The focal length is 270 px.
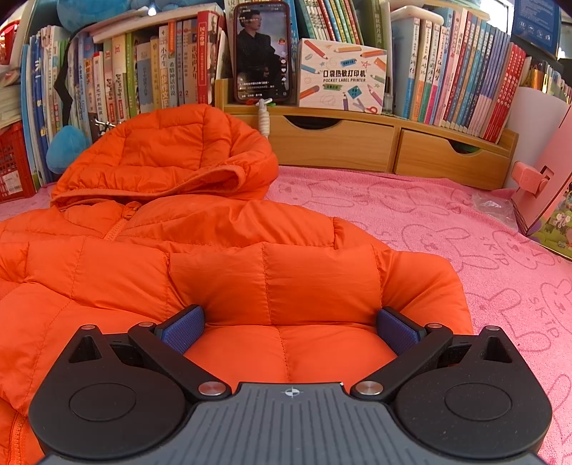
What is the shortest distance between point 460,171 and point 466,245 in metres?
0.184

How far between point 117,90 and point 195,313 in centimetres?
38.2

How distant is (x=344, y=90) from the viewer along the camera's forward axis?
0.975ft

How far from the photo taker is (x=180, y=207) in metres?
0.183

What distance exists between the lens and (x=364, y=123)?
0.322m

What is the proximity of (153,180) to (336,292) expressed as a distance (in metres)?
0.202

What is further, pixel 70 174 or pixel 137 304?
pixel 70 174

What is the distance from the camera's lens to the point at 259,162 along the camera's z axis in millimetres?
220

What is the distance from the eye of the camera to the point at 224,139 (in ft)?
0.877

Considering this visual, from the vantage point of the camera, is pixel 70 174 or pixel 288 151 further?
pixel 288 151

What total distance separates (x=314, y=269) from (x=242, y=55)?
0.319 meters

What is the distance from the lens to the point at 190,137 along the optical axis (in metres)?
0.265

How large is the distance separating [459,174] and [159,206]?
413 millimetres

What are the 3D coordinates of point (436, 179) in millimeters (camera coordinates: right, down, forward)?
(219, -103, 355)

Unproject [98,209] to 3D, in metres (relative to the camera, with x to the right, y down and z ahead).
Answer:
(-0.172, -0.033, 0.191)

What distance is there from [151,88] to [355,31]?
0.323m

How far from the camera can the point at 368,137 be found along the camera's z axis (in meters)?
0.332

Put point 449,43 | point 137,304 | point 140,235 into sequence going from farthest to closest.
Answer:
1. point 449,43
2. point 140,235
3. point 137,304

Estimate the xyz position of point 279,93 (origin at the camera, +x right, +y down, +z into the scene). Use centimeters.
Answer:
(-1.7, -20.4, 31.6)

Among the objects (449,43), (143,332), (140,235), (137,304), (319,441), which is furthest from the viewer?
(449,43)

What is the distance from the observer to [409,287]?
5.68 inches

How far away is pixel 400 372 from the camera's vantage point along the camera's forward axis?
62 millimetres

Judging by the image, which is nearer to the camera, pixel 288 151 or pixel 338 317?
pixel 338 317
